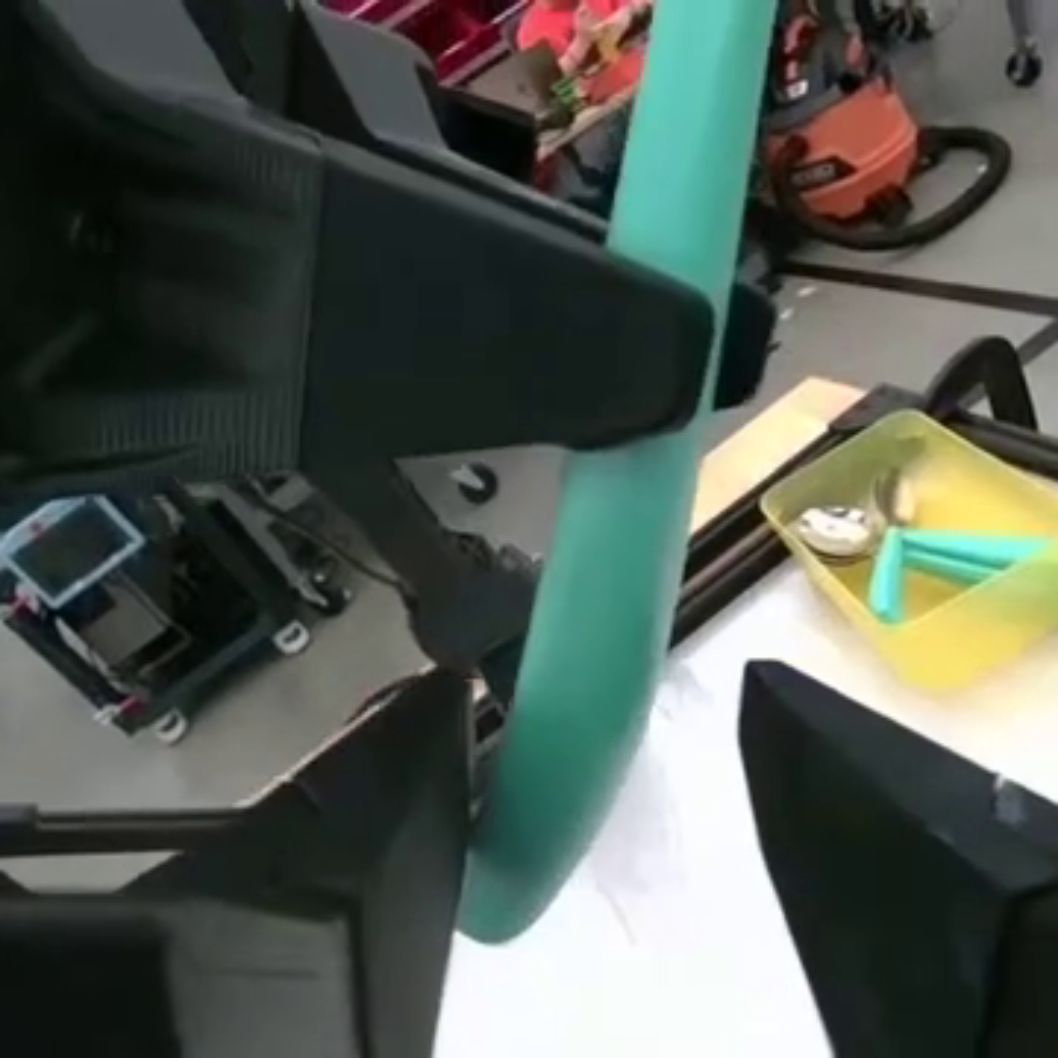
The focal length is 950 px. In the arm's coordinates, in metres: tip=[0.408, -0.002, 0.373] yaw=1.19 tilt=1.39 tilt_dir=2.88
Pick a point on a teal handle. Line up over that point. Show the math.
Teal handle: pixel (615, 556)
Where the gripper would land: (603, 696)
Error right in the picture ≈ 0.012 m
Error up in the picture ≈ -0.005 m (measured in the arm's xy plane; from this camera angle, the point appears above the landing spot)
Picture right, in the arm's axes = (cos(yaw), sin(yaw)) = (cos(1.19), sin(1.19)) = (0.372, 0.928)
Picture up, in the arm's axes = (-sin(yaw), cos(yaw)) = (-0.928, 0.372)
Move = error right × picture right + error up × picture up = 0.012 × (0.372, 0.928) + (-0.005) × (-0.928, 0.372) = (0.009, 0.009) m
Goal = tip + move = (0.408, -0.002) + (0.009, 0.009) = (0.417, 0.007) m
Length of the move = √(0.009² + 0.009²) = 0.013 m
Lined up already (within 0.02 m)? 0.013 < 0.02, so yes
